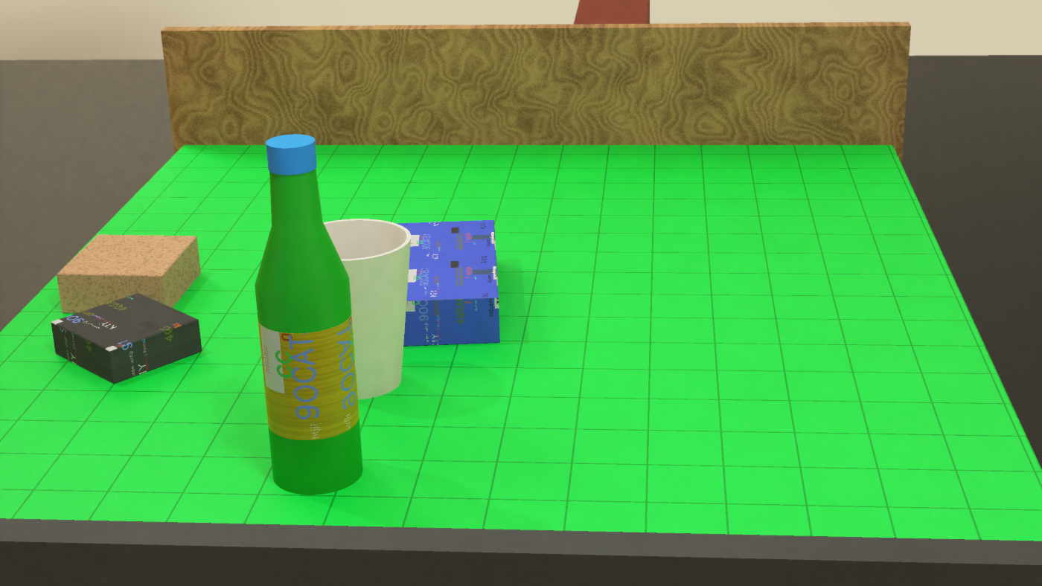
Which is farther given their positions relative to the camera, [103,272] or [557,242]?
[557,242]

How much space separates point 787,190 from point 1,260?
2.793 meters

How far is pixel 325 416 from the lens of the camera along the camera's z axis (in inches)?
39.75

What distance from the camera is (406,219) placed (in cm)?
153.0

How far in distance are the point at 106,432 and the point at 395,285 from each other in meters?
0.230

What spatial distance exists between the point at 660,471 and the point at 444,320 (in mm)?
265

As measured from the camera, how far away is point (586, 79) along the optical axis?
1.719m

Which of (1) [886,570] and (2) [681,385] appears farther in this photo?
(2) [681,385]

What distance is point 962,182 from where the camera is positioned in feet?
14.034

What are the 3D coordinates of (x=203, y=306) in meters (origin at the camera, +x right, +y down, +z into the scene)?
(-0.269, 0.012, 1.335)

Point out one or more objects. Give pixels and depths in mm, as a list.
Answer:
- box [452, 284]: 1260 mm

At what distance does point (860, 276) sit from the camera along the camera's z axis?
53.60 inches

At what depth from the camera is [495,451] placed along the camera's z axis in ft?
3.539

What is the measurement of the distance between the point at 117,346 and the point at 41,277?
273.3 centimetres

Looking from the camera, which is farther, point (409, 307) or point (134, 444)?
point (409, 307)

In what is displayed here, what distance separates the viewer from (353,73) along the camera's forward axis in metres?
1.739

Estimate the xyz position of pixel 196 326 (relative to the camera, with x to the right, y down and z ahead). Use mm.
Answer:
(-255, 26, 1236)

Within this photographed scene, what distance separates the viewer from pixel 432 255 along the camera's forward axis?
1.323 meters
